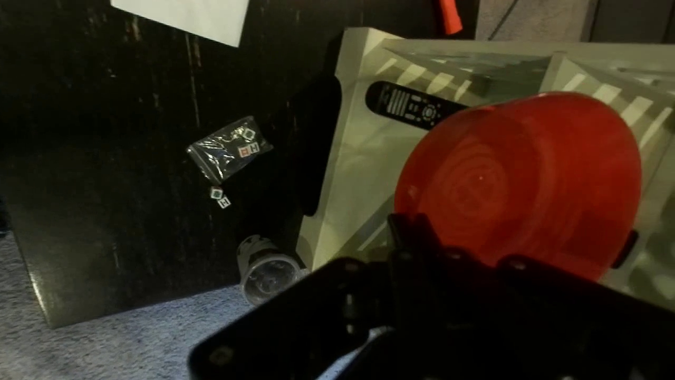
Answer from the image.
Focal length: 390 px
- How much more distant from the viewpoint is pixel [84, 354] than pixel [303, 265], in cm?
- Around 36.0 centimetres.
- Pixel [92, 150] is how far from the camera, in cm?
- Around 56.7 centimetres.
- Check the photo: how much farther is pixel [25, 80] than pixel [496, 251], in cm?
- Around 28.7 centimetres.
- Length of the straight line joining pixel [496, 251] and pixel [25, 80], in cm?
- Around 60.9 centimetres.
- Checking: how far is pixel [118, 348] from pixel [84, 354], in cm?
- Around 8.5 centimetres.
- Find out if pixel [15, 319] is farther than 50 centimetres from the camera
- Yep.
- please estimate depth for pixel [118, 348]
[cm]
- Around 112.0 centimetres.
